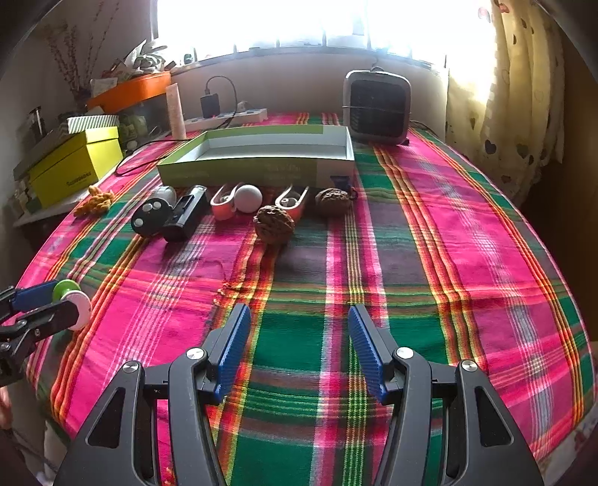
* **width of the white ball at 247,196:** 2.6 centimetres
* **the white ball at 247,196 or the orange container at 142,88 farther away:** the orange container
